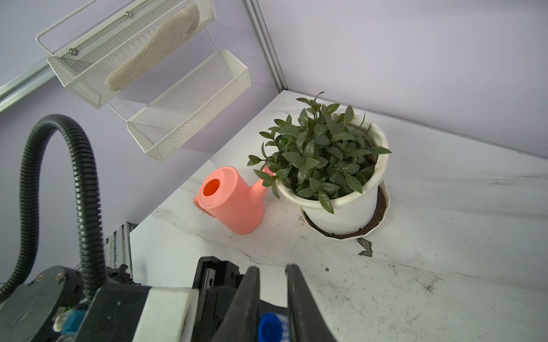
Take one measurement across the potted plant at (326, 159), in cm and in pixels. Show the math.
Actual size ≈ 15.4 cm
Opposite edges: (295, 203), (357, 117)
Size in pixels = sqrt((357 - 295)^2 + (203 - 117)^2) = 106 px
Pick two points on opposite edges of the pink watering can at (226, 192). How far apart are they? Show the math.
Actual size ≈ 14.3 cm
Opposite edges: (205, 179), (262, 215)
Size in pixels = sqrt((262 - 205)^2 + (215 - 179)^2) = 67 px
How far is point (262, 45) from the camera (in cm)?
66.2
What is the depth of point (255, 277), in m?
0.08
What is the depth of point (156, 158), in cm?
48.1
